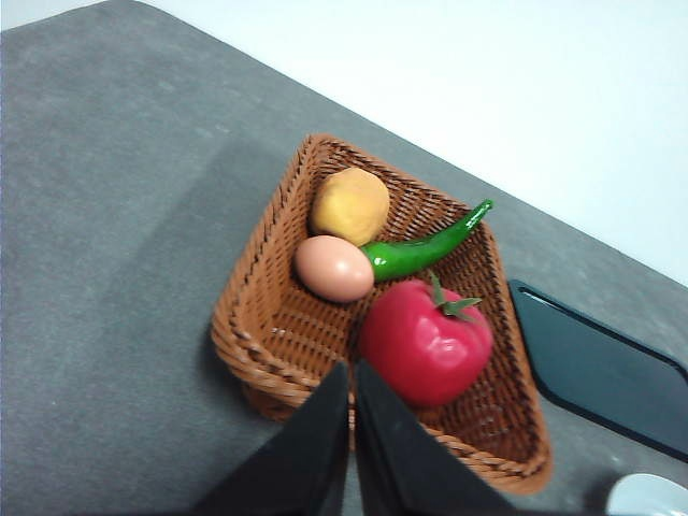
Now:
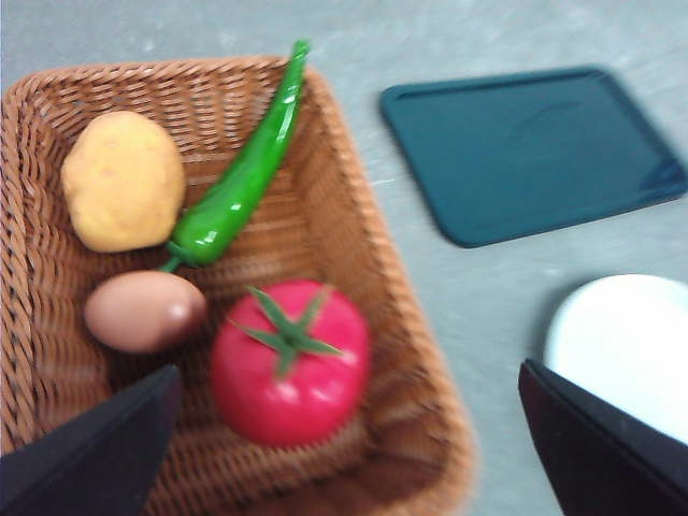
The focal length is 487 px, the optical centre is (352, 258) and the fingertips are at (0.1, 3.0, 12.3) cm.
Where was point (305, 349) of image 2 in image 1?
[455, 315]
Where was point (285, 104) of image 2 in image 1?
[464, 226]
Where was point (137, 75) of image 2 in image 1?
[382, 167]
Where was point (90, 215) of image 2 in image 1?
[338, 198]
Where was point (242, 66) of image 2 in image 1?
[443, 197]
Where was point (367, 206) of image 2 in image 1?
[505, 298]
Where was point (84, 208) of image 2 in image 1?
[336, 192]
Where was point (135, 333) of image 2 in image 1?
[324, 271]
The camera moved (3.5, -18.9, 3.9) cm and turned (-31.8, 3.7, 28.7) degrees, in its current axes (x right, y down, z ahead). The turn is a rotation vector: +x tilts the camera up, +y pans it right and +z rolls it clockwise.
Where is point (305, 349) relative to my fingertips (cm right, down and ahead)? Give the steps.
Match in image 1: (455, 315)
Lens distortion: small
Corrected for the turn = (455, 315) rotated by (31.8, -3.7, -28.7) degrees = (377, -15)
Shift in y = -15 - 349 = -364 px
Pixels from centre = -15 - 258 = -273 px
Depth = (focal length · move down - pixels from centre · move ahead) / shift = (487 · (-18.9) - (-273) · 3.9) / (-364) = (-9204.3 - (-1064.7)) / (-364) = -8139.6 / (-364) = 22.4 cm
Right of the camera = (x - centre x) · depth / focal length = (305 - 352) · 22.4 / 487 = -2.2 cm
Down from the camera = (y - centre y) · depth / focal length = (349 - 258) · 22.4 / 487 = 4.2 cm
Offset = (right, down, depth) - fingertips = (-2.2, 4.2, 22.4) - (0.1, 3.0, 12.3) = (-2.3, 1.2, 10.1) cm
Would the fingertips close on that exact spot? no
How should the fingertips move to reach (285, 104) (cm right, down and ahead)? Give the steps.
Match in image 1: (464, 226)
Lens distortion: small
Corrected for the turn = (464, 226) rotated by (31.8, -3.7, -28.7) degrees = (341, -135)
Shift in y = -135 - 104 = -239 px
Pixels from centre = -135 - 258 = -393 px
Depth = (focal length · move down - pixels from centre · move ahead) / shift = (487 · (-18.9) - (-393) · 3.9) / (-239) = (-9204.3 - (-1532.7)) / (-239) = -7671.6 / (-239) = 32.1 cm
Right of the camera = (x - centre x) · depth / focal length = (285 - 352) · 32.1 / 487 = -4.4 cm
Down from the camera = (y - centre y) · depth / focal length = (104 - 258) · 32.1 / 487 = -10.2 cm
Offset = (right, down, depth) - fingertips = (-4.4, -10.2, 32.1) - (0.1, 3.0, 12.3) = (-4.5, -13.2, 19.8) cm
Would the fingertips close on that exact spot? no
